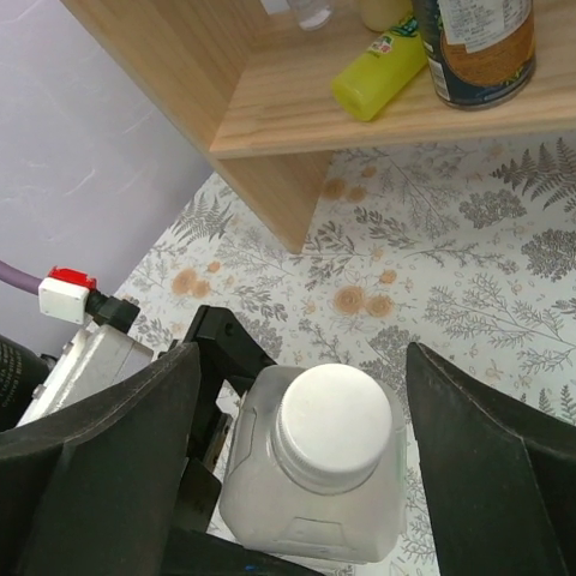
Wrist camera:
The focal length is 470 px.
To line up with the tin can, the gripper must shift right.
Relative to my fingers, the yellow bottle near (x=366, y=87) is on my right.
